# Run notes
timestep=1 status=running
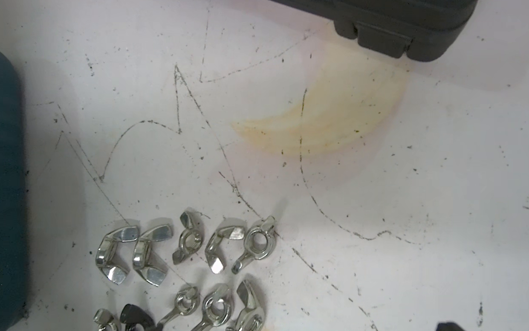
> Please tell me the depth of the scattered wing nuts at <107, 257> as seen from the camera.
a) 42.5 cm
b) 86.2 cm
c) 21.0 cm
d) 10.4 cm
c) 21.0 cm
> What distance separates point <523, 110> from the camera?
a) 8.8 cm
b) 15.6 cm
b) 15.6 cm
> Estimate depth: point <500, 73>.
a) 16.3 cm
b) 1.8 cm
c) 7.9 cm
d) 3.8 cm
a) 16.3 cm
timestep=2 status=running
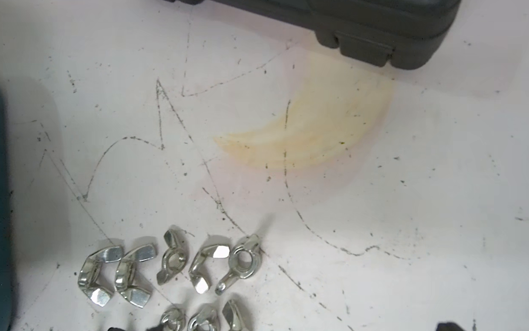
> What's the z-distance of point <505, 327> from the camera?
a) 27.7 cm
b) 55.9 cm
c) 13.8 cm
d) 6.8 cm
c) 13.8 cm
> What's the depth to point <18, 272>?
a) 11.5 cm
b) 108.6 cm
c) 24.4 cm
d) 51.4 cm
c) 24.4 cm
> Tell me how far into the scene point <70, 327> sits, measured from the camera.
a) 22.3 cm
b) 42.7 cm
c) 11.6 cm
a) 22.3 cm
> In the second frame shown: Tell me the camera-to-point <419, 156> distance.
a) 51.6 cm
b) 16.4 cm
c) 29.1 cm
b) 16.4 cm
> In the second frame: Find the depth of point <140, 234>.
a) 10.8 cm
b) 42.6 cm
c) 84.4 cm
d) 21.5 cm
d) 21.5 cm
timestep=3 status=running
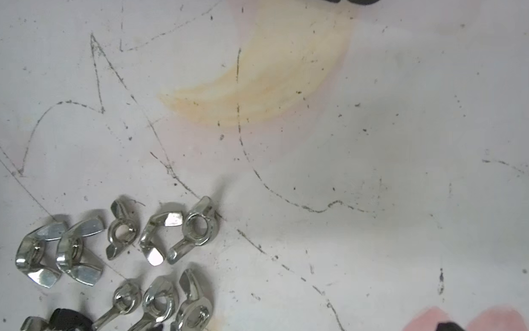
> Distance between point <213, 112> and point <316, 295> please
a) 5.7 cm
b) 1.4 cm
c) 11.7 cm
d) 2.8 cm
c) 11.7 cm
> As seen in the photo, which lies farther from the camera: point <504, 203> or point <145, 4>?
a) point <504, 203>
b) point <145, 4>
b) point <145, 4>
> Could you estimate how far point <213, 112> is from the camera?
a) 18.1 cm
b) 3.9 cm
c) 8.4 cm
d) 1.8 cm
a) 18.1 cm
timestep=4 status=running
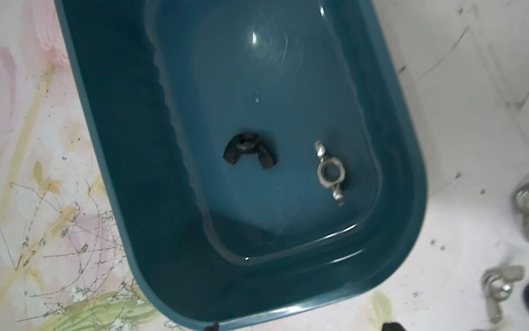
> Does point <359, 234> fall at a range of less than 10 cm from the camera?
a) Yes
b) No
b) No
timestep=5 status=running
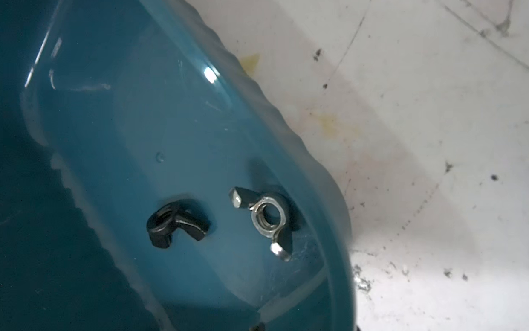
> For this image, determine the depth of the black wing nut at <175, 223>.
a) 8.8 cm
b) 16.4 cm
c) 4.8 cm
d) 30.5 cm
b) 16.4 cm
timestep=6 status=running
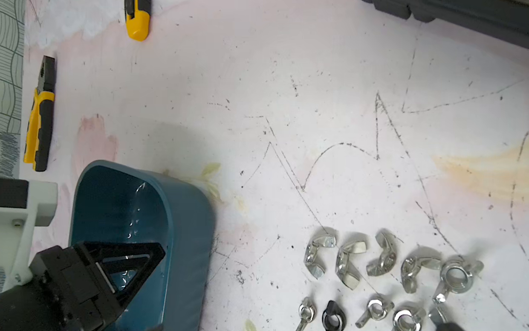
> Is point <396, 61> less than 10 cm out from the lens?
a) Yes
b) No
b) No
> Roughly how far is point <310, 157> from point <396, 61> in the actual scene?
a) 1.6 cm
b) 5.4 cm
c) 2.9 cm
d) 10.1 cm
d) 10.1 cm
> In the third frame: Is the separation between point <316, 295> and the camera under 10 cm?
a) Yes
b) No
b) No
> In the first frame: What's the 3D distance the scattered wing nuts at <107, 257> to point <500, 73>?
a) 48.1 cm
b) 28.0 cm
b) 28.0 cm
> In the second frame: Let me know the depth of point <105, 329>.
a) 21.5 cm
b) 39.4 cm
a) 21.5 cm
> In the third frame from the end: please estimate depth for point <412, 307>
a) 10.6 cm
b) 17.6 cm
b) 17.6 cm
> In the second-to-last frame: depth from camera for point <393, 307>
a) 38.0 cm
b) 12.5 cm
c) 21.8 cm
b) 12.5 cm
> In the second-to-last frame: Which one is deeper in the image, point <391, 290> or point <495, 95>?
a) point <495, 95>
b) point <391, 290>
b) point <391, 290>
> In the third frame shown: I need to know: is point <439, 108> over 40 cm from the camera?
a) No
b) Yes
a) No
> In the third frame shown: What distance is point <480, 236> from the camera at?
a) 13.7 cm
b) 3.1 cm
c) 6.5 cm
a) 13.7 cm
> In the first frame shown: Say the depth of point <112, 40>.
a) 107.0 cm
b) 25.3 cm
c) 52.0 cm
b) 25.3 cm
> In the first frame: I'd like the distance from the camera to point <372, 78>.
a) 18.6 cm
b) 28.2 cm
a) 18.6 cm
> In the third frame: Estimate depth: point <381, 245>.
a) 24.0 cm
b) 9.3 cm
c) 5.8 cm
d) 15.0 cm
d) 15.0 cm
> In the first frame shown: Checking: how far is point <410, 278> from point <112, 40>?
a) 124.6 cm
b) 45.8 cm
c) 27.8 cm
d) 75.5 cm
c) 27.8 cm
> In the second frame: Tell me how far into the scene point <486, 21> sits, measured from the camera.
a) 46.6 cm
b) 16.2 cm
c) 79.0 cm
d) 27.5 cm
b) 16.2 cm
